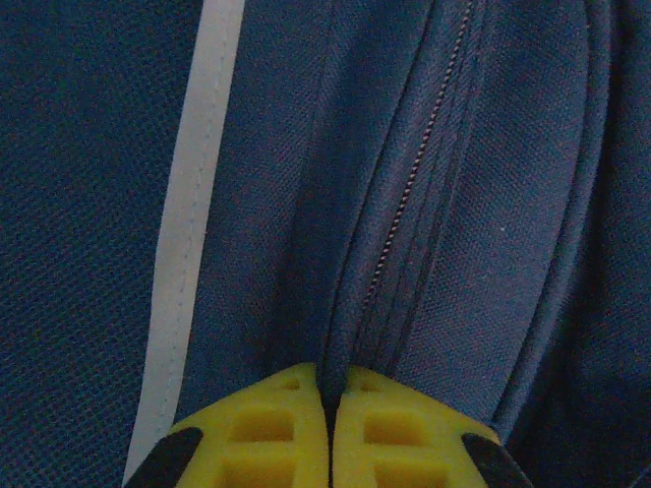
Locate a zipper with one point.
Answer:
[407, 189]

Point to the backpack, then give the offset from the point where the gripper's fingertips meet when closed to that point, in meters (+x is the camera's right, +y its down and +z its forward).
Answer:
[488,255], offset (0.041, -0.031, 0.008)

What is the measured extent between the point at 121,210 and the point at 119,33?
4.7 cm

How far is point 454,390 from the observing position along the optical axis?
0.345 ft

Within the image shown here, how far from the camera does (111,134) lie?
102 mm

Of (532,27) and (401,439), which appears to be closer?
(401,439)

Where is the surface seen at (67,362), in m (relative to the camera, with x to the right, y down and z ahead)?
(-0.063, 0.029, 0.096)

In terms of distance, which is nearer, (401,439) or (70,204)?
(401,439)

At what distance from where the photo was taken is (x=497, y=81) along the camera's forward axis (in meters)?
0.100

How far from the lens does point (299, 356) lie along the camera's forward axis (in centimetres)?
10.0

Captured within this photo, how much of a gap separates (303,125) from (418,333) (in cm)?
6.1

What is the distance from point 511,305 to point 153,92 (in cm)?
10.9

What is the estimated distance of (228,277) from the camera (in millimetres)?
105

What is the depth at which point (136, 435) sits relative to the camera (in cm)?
9.8

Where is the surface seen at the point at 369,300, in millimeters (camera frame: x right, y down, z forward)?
(9, 12, 82)

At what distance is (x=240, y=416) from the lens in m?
0.069

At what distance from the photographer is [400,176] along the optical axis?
7.5cm

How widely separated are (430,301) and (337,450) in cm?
4.9

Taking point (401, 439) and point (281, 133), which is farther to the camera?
point (281, 133)
